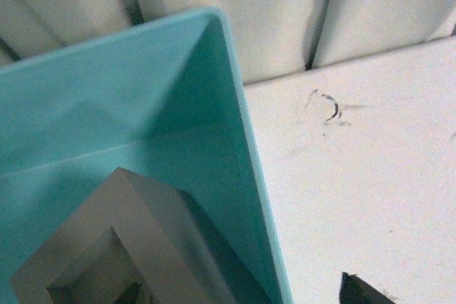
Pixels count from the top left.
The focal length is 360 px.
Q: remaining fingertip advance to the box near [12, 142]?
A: 18.4 centimeters
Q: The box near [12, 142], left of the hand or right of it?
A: left
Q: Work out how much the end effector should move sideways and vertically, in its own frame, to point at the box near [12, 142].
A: 14.9 centimeters to the left; 2.6 centimeters down
